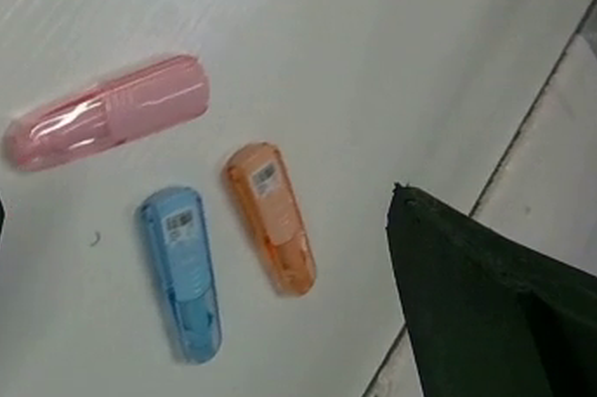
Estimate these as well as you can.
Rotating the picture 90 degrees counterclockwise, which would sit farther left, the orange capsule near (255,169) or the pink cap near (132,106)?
the pink cap
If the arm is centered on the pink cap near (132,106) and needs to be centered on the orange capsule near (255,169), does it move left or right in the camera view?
right
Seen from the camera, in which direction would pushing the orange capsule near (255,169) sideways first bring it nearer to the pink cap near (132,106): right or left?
left
